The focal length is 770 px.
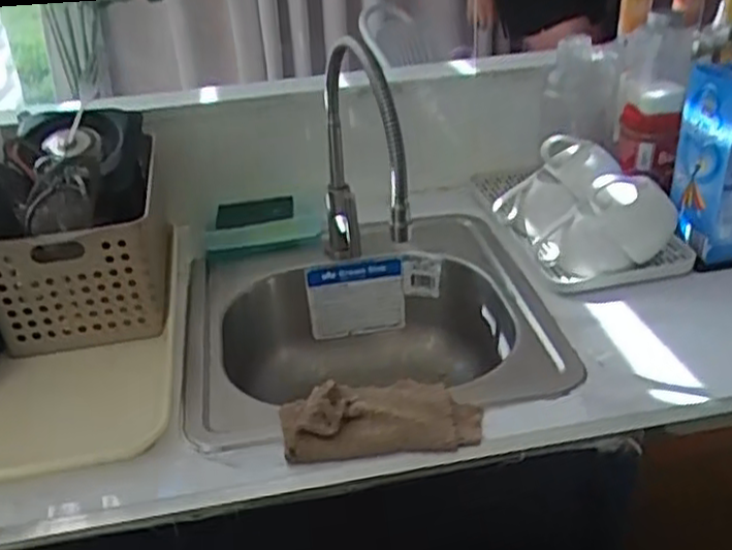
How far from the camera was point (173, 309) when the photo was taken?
794 millimetres

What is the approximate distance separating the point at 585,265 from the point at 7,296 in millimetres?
580

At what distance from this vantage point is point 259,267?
90.6 centimetres

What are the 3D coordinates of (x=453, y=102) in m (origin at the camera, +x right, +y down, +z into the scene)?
(0.112, -0.220, 0.990)

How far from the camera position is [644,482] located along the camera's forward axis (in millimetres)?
693

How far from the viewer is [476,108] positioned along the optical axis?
1008 mm

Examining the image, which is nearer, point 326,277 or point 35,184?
point 35,184

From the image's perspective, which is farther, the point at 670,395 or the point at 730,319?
the point at 730,319

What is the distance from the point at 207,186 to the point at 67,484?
0.428m

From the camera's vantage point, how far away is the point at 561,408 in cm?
67.8

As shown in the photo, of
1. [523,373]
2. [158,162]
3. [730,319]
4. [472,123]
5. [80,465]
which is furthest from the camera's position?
[472,123]

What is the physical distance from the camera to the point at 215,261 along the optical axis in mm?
925

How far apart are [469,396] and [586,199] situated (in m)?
0.285

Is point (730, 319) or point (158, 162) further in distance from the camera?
point (158, 162)

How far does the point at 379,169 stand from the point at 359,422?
0.444 metres

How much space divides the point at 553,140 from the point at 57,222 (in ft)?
1.808

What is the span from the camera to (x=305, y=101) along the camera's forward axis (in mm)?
964

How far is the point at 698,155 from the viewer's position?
82.6cm

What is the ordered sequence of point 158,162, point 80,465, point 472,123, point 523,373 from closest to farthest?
point 80,465, point 523,373, point 158,162, point 472,123

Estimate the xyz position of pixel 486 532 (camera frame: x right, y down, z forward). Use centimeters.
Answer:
(10.8, 23.1, 69.4)

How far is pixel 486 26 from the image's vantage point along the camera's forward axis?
229.1 centimetres

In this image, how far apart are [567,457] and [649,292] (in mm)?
253

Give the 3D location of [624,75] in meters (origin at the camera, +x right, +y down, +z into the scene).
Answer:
(0.321, -0.247, 0.963)
